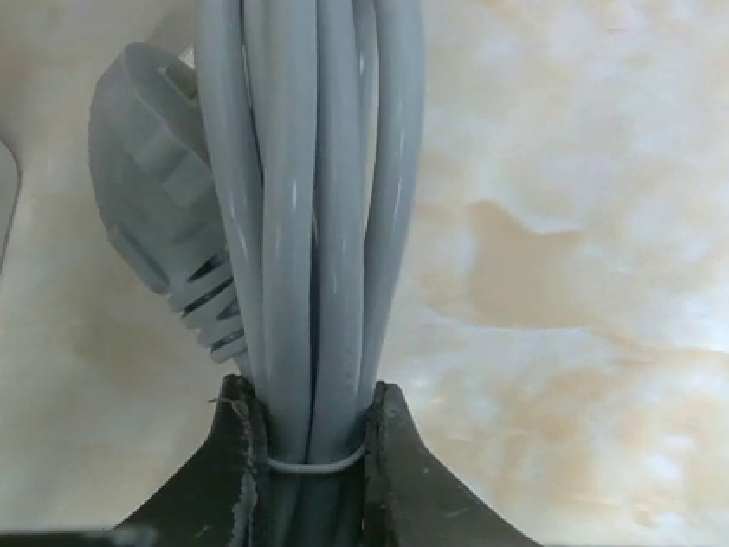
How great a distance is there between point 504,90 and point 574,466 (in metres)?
0.098

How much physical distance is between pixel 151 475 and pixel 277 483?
61mm

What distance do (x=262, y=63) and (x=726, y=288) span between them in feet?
0.487

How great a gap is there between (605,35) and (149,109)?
116 mm

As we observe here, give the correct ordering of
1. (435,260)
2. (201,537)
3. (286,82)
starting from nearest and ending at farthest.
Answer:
(201,537), (286,82), (435,260)

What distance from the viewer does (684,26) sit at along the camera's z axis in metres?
0.194

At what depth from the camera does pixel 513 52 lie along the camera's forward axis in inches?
7.17

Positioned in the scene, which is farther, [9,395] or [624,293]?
[624,293]

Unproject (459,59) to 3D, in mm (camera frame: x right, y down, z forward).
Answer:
(22, -50, 179)

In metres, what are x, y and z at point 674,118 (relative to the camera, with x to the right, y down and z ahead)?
(0.079, -0.039, 0.196)

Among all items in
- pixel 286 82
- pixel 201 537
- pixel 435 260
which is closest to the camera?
pixel 201 537

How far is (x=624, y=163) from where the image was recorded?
193 millimetres

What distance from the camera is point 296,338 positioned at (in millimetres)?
116

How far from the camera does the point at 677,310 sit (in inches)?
7.96

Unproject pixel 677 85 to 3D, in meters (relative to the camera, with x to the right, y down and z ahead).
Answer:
(0.079, -0.047, 0.195)

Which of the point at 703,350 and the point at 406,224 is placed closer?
the point at 406,224

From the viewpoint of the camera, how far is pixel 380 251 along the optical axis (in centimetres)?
12.3

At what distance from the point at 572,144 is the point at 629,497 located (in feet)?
0.316

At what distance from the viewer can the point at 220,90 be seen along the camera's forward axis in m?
0.117

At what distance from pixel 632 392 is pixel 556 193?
0.190 ft

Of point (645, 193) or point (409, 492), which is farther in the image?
point (645, 193)

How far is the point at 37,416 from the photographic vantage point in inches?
6.29

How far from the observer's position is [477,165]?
183 millimetres
